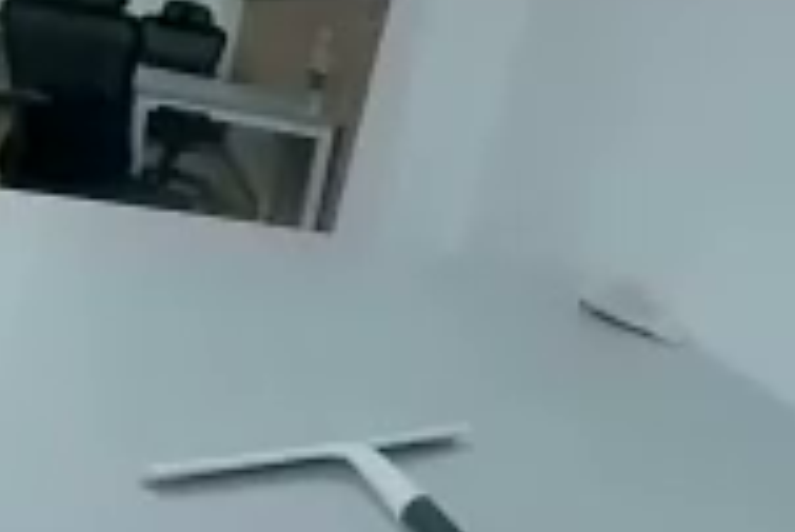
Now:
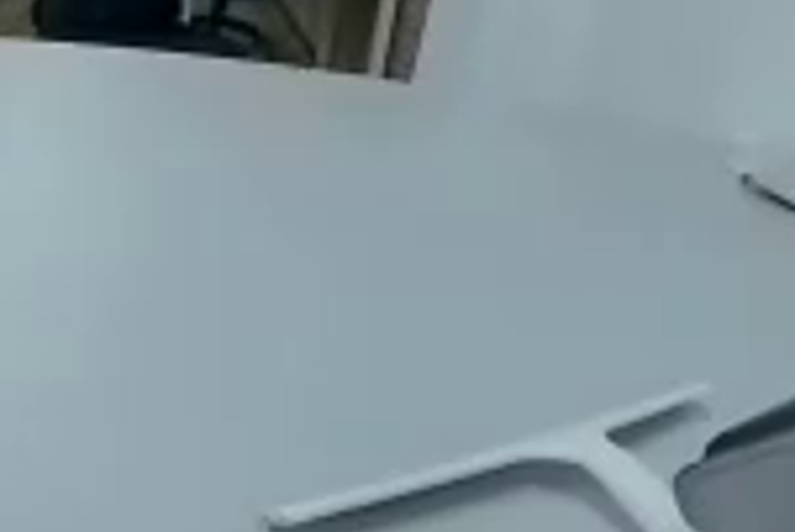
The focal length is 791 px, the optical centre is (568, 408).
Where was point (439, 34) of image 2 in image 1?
[356, 191]
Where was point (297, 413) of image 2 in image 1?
[177, 434]
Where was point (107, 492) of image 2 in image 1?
[54, 464]
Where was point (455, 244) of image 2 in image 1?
[312, 346]
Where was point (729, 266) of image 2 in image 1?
[535, 364]
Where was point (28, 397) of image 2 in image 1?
[8, 416]
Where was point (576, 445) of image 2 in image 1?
[348, 450]
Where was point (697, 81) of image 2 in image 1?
[563, 227]
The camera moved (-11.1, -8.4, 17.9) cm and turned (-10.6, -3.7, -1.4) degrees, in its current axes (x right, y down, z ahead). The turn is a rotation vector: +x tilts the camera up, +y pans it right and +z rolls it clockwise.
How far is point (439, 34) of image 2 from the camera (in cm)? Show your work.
Match in image 1: (356, 191)
Lens distortion: too large to triangulate
Depth by eye: about 171.7 cm
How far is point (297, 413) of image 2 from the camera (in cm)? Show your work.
Match in image 1: (177, 434)
Lens distortion: too large to triangulate
Depth by eye: about 33.0 cm
